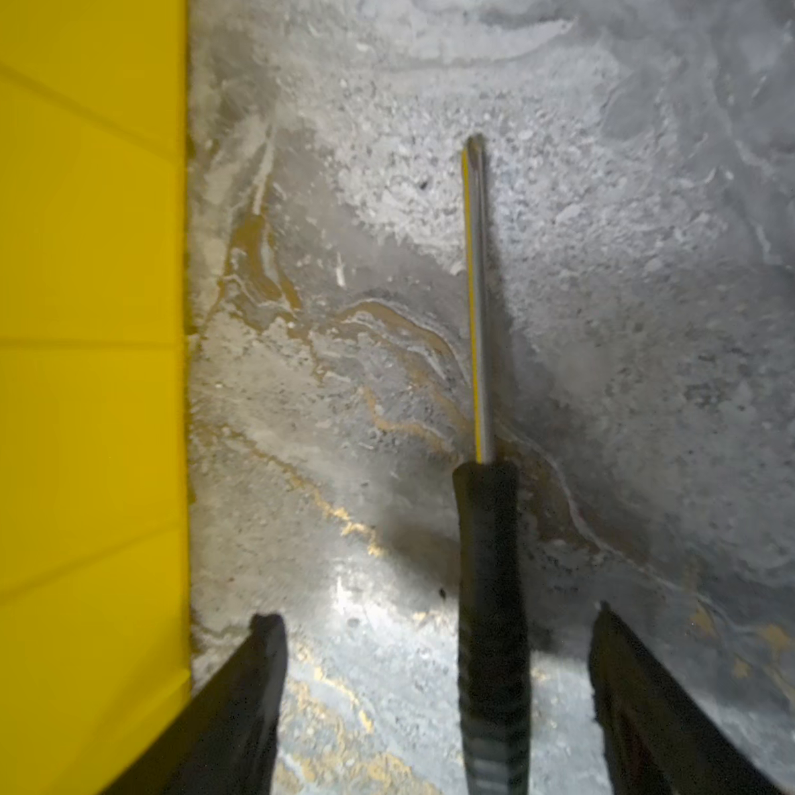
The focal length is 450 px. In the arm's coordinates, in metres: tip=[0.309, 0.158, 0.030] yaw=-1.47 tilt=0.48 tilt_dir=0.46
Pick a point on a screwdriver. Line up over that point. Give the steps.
Screwdriver: pixel (485, 523)
Where the gripper would land: (459, 629)
Error right in the picture ~ 0.005 m
Error up in the picture ~ 0.024 m
Picture right, in the arm's axes = (cos(yaw), sin(yaw)) = (cos(-1.47), sin(-1.47)) = (0.101, -0.995)
Picture up, in the arm's axes = (-sin(yaw), cos(yaw)) = (0.995, 0.101)
Move = error right * picture right + error up * picture up = 0.005 * (0.101, -0.995) + 0.024 * (0.995, 0.101) = (0.024, -0.003) m
New position = tip + move = (0.309, 0.158) + (0.024, -0.003) = (0.333, 0.155) m
Distance to move = sqrt(0.024**2 + (-0.003)**2) = 0.024 m
Lined up already (within 0.02 m)? 0.024 >= 0.02, so no
